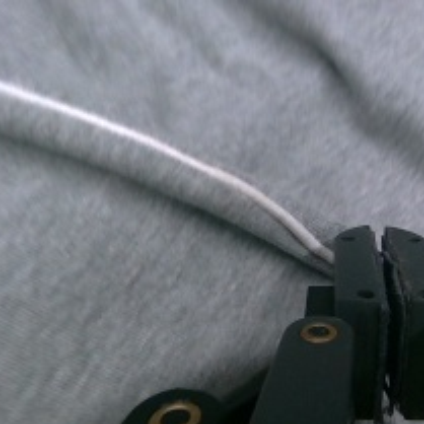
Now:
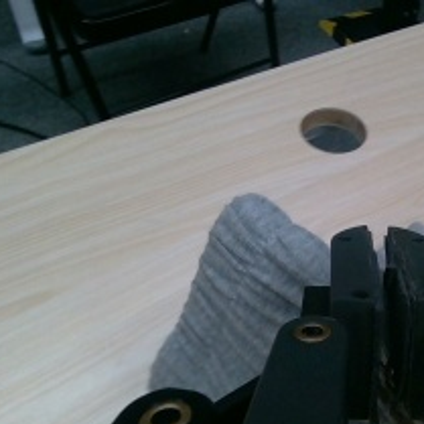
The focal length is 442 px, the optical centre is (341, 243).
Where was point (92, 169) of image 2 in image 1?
out of view
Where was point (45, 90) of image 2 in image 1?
out of view
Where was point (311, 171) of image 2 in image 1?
out of view
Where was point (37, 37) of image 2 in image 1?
out of view
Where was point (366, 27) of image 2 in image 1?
out of view
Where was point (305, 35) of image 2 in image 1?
out of view
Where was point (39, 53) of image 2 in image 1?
out of view
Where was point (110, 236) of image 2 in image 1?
out of view
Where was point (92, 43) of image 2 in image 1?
out of view
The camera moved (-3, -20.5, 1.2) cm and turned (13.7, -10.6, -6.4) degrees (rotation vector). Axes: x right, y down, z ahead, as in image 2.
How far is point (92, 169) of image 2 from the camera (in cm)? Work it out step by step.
Match in image 1: out of view, so can't triangulate
Depth by eye ≈ 28.4 cm
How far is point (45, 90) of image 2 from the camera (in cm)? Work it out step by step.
Match in image 1: out of view, so can't triangulate
Depth by eye ≈ 124.0 cm
